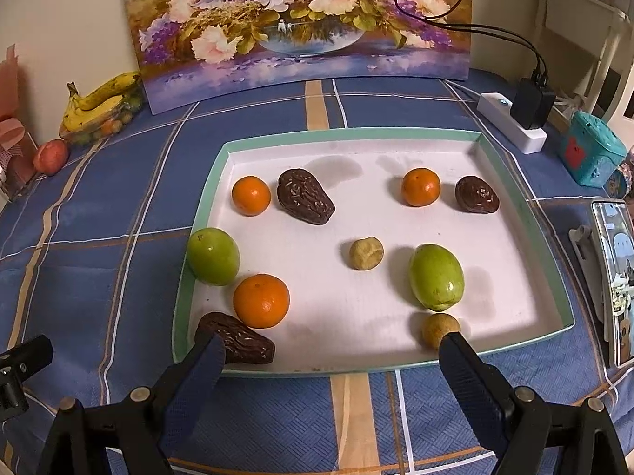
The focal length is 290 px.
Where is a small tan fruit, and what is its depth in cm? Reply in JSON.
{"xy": [366, 253], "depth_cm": 20.4}
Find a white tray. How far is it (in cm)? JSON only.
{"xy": [350, 319], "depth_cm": 19.9}
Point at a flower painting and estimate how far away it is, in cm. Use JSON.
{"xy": [231, 41], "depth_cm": 34.2}
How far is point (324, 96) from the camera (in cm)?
36.5
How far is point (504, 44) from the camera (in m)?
0.40
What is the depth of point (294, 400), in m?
0.17
